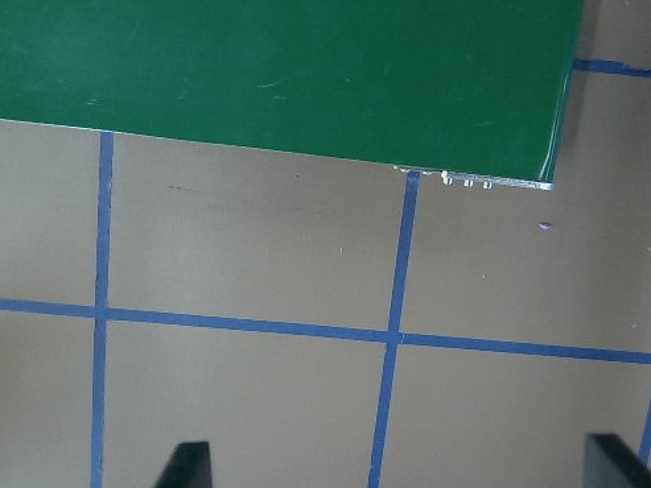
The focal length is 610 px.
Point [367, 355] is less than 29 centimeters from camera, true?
no

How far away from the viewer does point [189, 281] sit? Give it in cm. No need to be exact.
It's roughly 51 centimeters from the lens.

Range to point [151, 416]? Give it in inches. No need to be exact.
Point [151, 416] sits about 21 inches away.

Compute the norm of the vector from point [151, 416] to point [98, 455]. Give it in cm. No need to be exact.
6 centimeters or so.

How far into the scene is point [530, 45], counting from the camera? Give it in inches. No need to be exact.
Somewhere near 16 inches.

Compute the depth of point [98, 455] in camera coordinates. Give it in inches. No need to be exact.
Maybe 22 inches.

